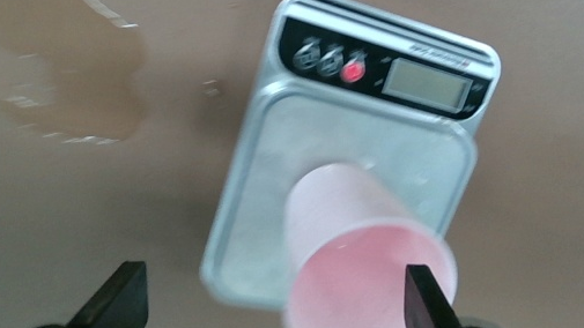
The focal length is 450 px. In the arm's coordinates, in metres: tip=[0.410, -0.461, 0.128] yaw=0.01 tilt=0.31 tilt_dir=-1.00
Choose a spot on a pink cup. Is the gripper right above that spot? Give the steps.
Pink cup: pixel (387, 239)
Going straight down, the gripper lands at: (256, 154)
Offset right in the picture ≈ 0.060 m
Offset up in the picture ≈ -0.028 m
Picture right, in the arm's axes = (cos(yaw), sin(yaw)) = (cos(0.01), sin(0.01)) = (1.000, 0.010)
Picture up, in the arm's axes = (-sin(yaw), cos(yaw)) = (-0.010, 1.000)
Move = offset right × picture right + offset up × picture up = 0.060 × (1.000, 0.010) + (-0.028) × (-0.010, 1.000) = (0.060, -0.027) m
Goal = tip + move = (0.410, -0.461) + (0.060, -0.027) = (0.470, -0.488) m
Distance to move = √(0.060² + (-0.027)²) = 0.066 m
Lined up (within 0.02 m)? 0.066 ≥ 0.02, so no
